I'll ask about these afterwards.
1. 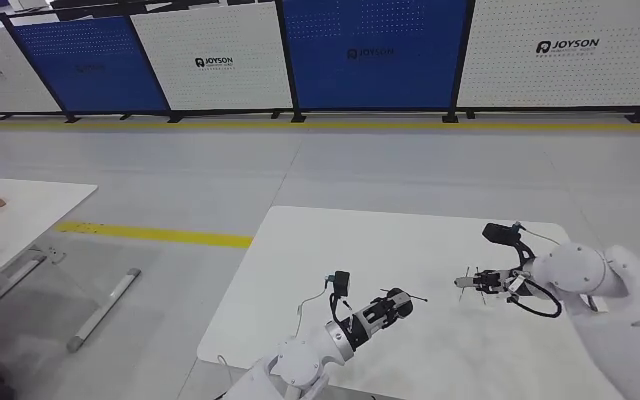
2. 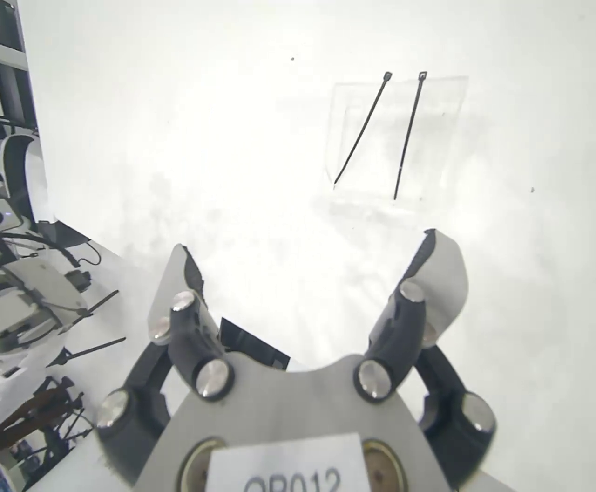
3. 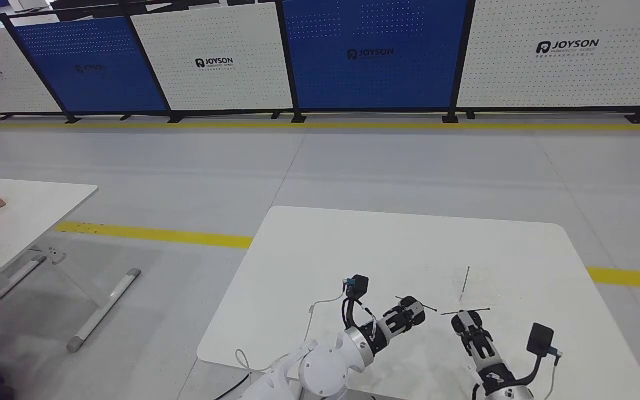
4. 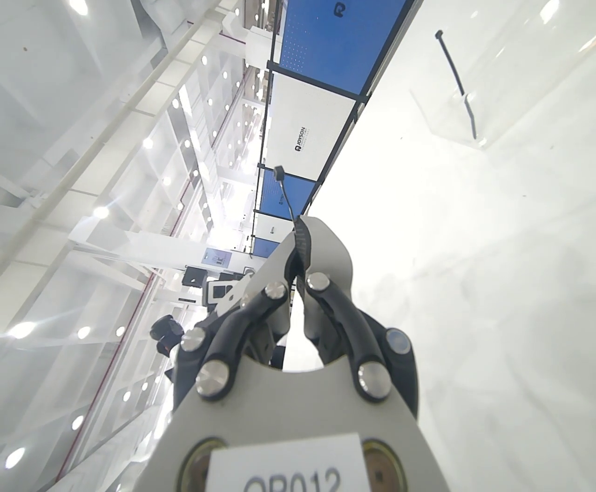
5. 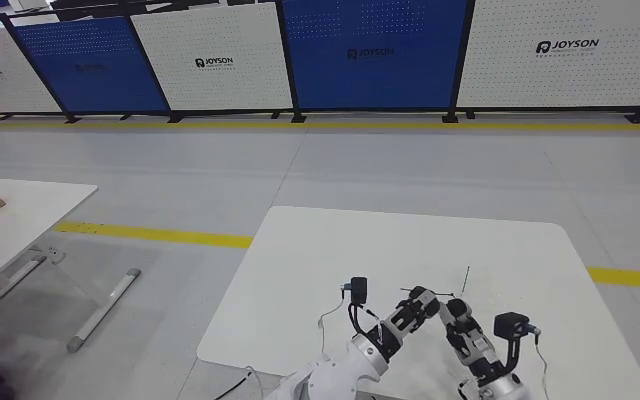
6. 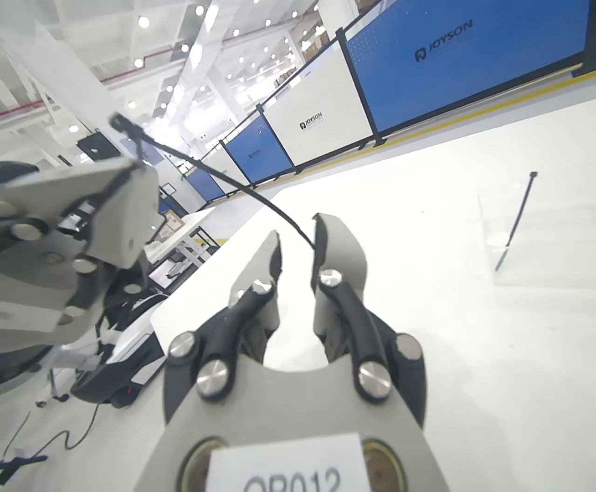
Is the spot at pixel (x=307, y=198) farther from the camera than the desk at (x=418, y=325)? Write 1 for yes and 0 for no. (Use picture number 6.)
1
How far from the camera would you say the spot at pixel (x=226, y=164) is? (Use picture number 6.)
Maybe 134.3 in.
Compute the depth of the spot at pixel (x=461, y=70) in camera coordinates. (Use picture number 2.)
The camera is 6.5 in from the spot at pixel (x=461, y=70).
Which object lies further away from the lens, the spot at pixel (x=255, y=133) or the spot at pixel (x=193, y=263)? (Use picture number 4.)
The spot at pixel (x=255, y=133), by depth.
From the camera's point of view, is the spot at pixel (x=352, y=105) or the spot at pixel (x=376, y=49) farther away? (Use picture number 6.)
The spot at pixel (x=352, y=105) is the farther one.
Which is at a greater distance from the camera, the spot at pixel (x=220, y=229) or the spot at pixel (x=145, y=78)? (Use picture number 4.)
That would be the spot at pixel (x=220, y=229).
